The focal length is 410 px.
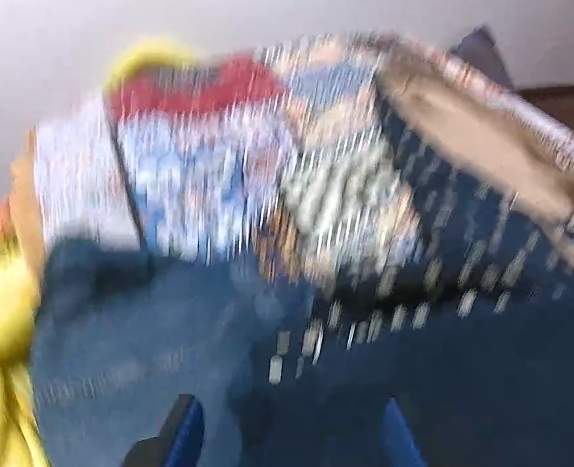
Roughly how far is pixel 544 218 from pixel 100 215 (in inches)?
15.93

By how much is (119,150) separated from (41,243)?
0.133 m

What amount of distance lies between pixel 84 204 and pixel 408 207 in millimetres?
311

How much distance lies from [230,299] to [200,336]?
0.042 m

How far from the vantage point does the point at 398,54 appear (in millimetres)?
569

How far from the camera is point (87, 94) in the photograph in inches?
43.46

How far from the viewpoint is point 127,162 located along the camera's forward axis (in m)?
0.408

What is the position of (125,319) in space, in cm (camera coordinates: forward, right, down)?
(32.5, -14.2, 7.1)

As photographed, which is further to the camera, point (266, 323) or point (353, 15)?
point (353, 15)

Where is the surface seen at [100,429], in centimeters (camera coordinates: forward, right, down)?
(24.6, -13.9, 13.8)

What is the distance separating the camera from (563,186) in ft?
1.060

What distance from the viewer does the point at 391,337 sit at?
23.8 centimetres

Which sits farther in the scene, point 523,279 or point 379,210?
point 379,210

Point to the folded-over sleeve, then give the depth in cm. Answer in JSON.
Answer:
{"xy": [525, 378], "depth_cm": 20.1}

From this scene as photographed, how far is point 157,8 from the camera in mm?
1026

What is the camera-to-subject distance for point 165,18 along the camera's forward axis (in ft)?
3.457

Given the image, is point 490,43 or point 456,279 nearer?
point 456,279

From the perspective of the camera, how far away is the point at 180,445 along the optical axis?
0.084 m
